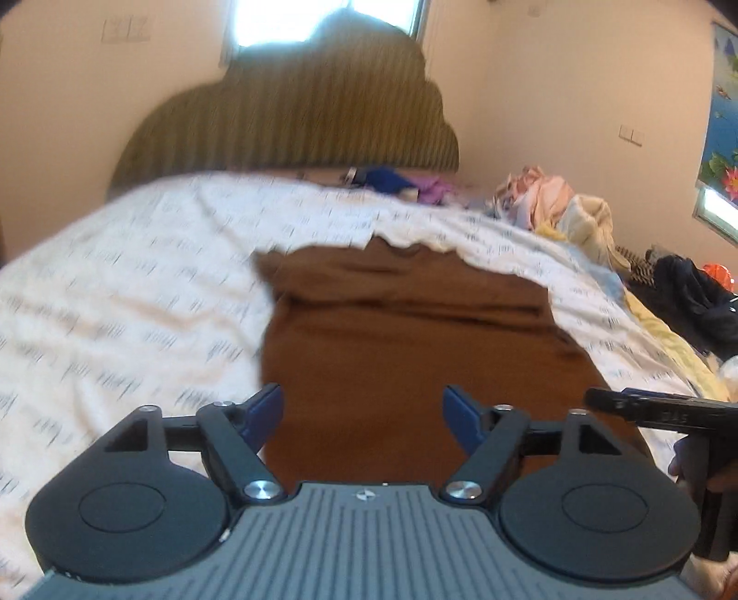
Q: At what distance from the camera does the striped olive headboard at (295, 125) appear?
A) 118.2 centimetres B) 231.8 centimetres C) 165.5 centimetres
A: A)
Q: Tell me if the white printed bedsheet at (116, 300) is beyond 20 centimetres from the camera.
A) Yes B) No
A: A)
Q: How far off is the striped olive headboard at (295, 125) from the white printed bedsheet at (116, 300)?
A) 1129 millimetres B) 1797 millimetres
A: A)
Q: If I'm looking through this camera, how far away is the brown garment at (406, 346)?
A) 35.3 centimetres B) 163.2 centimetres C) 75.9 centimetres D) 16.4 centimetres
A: A)
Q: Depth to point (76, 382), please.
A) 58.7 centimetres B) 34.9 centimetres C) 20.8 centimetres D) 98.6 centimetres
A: C)
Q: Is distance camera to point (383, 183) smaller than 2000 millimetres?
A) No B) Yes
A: B)
